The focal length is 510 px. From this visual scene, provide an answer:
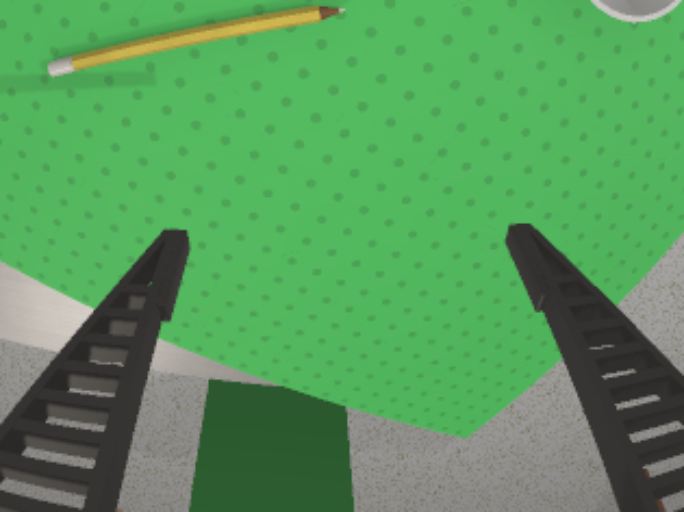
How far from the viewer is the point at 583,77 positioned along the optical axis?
237 millimetres

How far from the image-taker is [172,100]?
0.761 feet

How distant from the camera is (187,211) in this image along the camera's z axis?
10.68 inches

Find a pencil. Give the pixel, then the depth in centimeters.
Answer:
(192, 37), 20.7 centimeters

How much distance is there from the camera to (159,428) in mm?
1899

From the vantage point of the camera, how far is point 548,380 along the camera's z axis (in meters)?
1.857

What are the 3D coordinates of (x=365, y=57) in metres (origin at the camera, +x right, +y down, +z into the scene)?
(0.012, -0.092, 0.225)

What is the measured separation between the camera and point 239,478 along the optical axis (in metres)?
1.312

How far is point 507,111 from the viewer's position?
0.247 m

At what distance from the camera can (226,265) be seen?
296 mm
